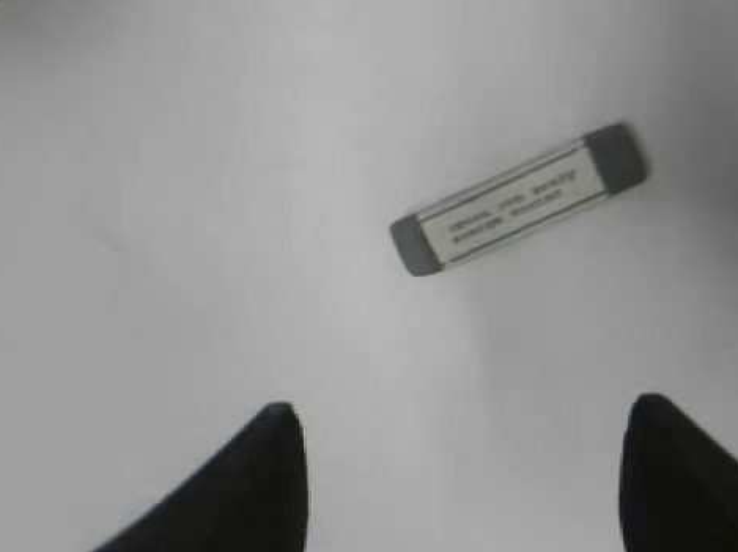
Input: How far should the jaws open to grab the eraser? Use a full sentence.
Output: The eraser has a width of 15 millimetres.
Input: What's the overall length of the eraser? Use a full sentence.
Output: Measured end to end, the eraser is approximately 63 millimetres.
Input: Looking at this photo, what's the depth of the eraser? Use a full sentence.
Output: The eraser appears at a camera distance of 180 millimetres.
